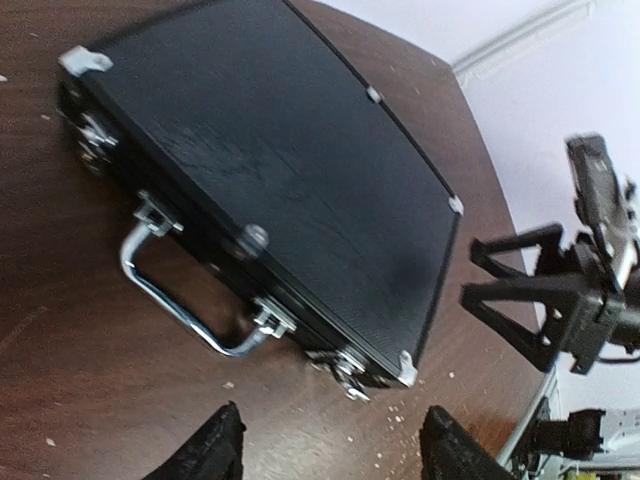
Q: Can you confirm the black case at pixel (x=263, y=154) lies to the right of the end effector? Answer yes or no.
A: No
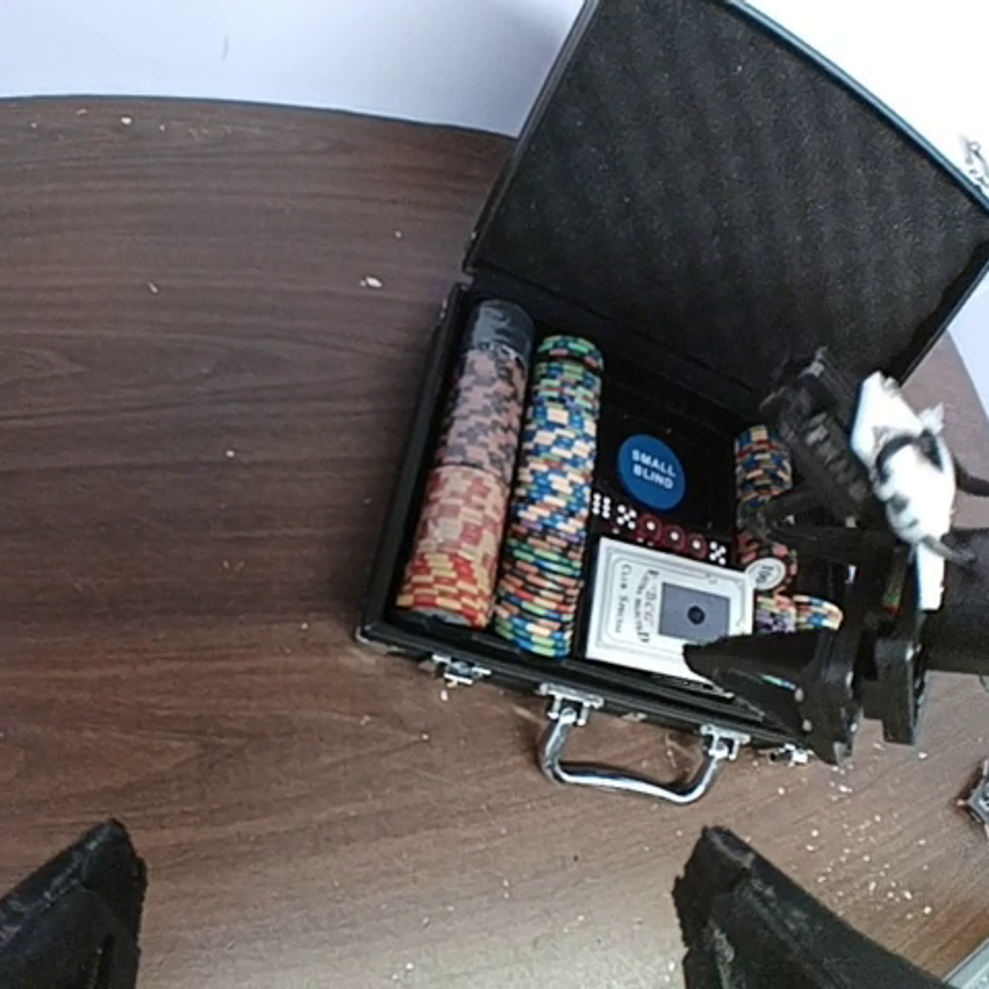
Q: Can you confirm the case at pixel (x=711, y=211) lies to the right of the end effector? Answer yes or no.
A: Yes
